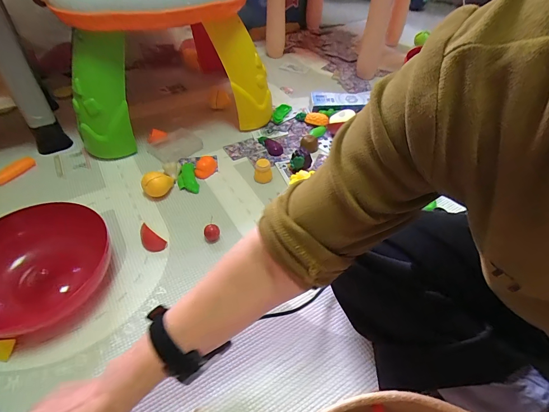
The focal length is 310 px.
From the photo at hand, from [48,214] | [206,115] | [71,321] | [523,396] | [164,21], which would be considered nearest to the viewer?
[523,396]

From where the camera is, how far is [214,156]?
0.695 metres

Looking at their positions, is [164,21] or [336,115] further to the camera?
[336,115]

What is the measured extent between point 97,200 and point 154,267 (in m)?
0.209

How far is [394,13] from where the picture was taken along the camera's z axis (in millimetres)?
996

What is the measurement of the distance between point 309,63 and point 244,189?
61.1 cm

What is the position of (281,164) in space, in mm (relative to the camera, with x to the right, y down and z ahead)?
(16, -92, 689)

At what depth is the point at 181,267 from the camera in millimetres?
514

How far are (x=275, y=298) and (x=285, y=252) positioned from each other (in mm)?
68

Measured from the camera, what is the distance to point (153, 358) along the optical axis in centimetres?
29.7

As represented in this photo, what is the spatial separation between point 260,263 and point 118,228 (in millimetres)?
382

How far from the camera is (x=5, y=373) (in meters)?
0.400

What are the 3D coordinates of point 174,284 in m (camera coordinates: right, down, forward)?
(-0.157, 0.123, 0.492)

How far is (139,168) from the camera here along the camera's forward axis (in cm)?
68.0

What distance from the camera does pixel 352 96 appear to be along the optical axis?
0.834m

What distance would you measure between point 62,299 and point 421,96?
1.756 feet

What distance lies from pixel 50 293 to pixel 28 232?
0.100m

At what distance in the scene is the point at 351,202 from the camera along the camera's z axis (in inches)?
9.23

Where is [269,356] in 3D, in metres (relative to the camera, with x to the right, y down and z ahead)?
(-0.007, 0.203, 0.423)

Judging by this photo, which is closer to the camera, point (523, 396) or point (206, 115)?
point (523, 396)

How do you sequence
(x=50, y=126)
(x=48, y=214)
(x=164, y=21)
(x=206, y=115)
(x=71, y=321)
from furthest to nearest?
(x=206, y=115), (x=50, y=126), (x=164, y=21), (x=48, y=214), (x=71, y=321)

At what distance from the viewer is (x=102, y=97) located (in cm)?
61.8
